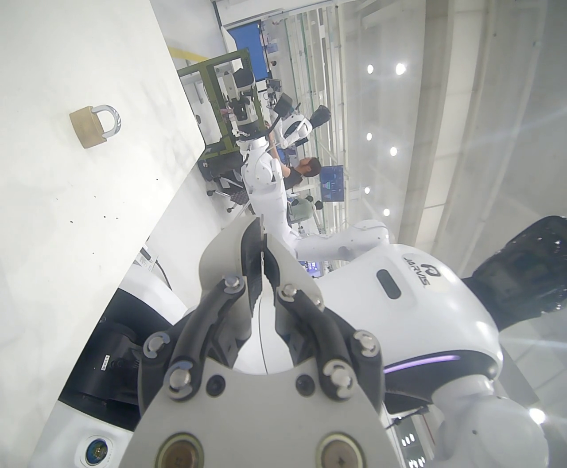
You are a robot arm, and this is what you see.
(1) How far into the scene is the point at (x=413, y=64), counting from the camera?
(A) 3.25 m (B) 0.94 m (C) 1.75 m (D) 0.51 m
Solution: A
(2) Taking depth into account, what's the distance between the point at (x=370, y=358) and the point at (x=172, y=216)?
(A) 6.32 m (B) 3.26 m (C) 0.87 m (D) 1.68 m
Solution: D
(3) Work out how far the point at (x=119, y=28) is from the point at (x=172, y=311).
(A) 1.39 m (B) 0.79 m
Solution: B
(4) the point at (x=172, y=311) or the point at (x=366, y=156) nearer to camera
(A) the point at (x=172, y=311) (B) the point at (x=366, y=156)
Solution: A
(5) Which sits closer to the camera, the point at (x=272, y=72) or the point at (x=172, y=216), in this frame?
(A) the point at (x=272, y=72) (B) the point at (x=172, y=216)
Solution: B
